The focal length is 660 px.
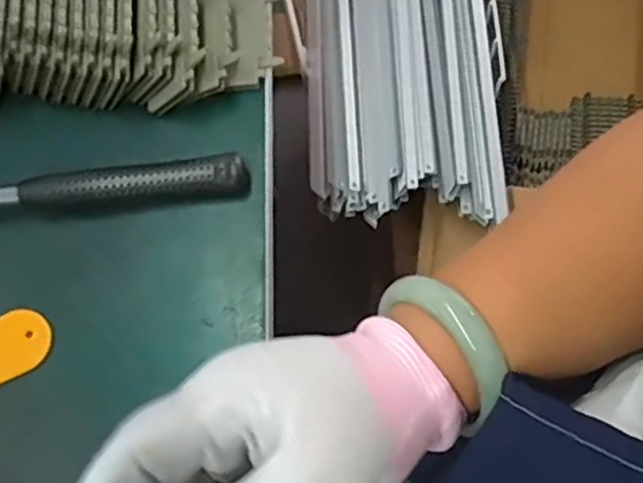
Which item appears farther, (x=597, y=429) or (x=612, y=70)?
(x=612, y=70)

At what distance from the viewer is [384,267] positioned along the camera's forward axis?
0.906 meters

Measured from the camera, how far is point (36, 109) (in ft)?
1.555

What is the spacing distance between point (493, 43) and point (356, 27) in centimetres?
13.3

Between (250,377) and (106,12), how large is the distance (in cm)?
31.2

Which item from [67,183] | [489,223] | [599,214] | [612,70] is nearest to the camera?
[599,214]

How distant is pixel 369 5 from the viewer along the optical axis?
0.663 m

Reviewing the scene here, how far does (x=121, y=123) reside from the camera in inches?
18.34

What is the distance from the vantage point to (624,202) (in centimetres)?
26.3

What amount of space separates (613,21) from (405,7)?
425 millimetres

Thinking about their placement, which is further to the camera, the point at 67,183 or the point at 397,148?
the point at 397,148

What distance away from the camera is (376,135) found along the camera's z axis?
60.5 cm

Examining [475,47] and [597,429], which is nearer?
[597,429]

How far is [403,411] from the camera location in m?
0.225

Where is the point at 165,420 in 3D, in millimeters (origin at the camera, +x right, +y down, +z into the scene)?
(-48, 56, 208)

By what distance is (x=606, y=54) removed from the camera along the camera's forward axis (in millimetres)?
905

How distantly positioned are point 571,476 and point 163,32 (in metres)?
0.367

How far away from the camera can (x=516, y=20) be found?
2.892ft

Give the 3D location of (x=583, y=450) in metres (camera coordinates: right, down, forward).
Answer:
(0.077, 0.061, 0.183)

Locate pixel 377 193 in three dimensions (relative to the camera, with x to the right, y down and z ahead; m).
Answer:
(0.050, -0.040, 0.584)

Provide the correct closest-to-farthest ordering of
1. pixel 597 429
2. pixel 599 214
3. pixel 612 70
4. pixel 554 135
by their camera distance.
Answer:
pixel 597 429
pixel 599 214
pixel 554 135
pixel 612 70

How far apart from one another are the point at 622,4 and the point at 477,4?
391 millimetres

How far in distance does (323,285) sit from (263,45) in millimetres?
380
